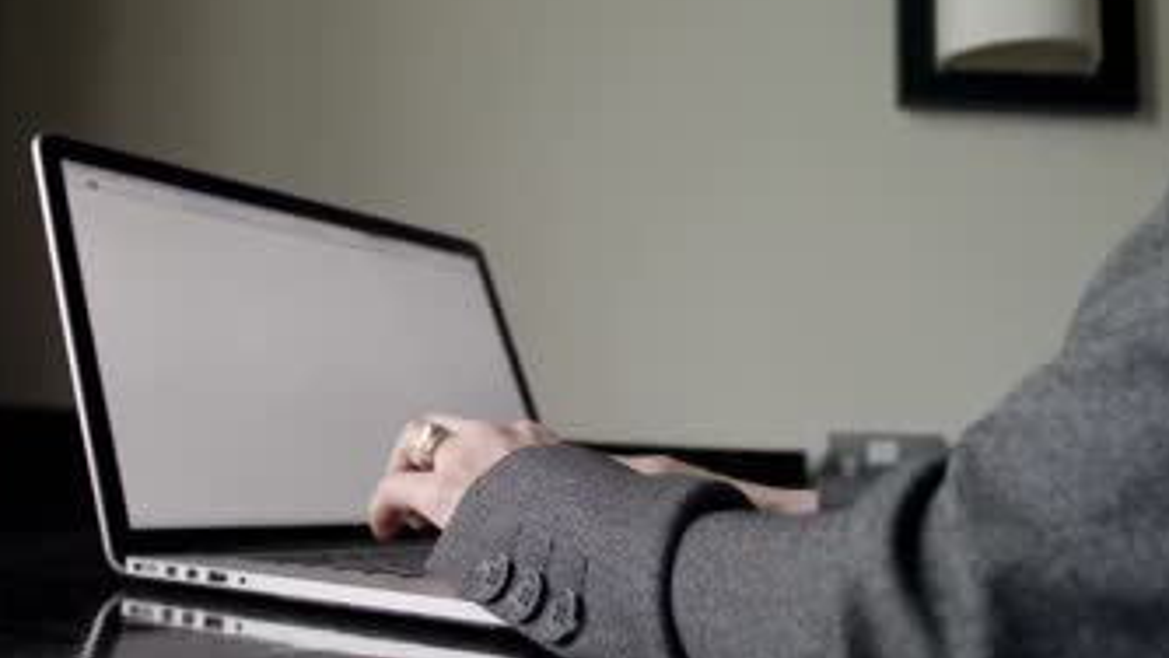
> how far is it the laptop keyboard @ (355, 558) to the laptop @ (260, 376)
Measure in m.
Roughly 0.156 metres.
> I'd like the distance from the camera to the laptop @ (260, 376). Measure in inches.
Roughly 45.1 inches.
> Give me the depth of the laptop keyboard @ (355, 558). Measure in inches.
Roughly 40.7 inches.
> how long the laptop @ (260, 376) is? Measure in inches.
Roughly 14.6 inches.
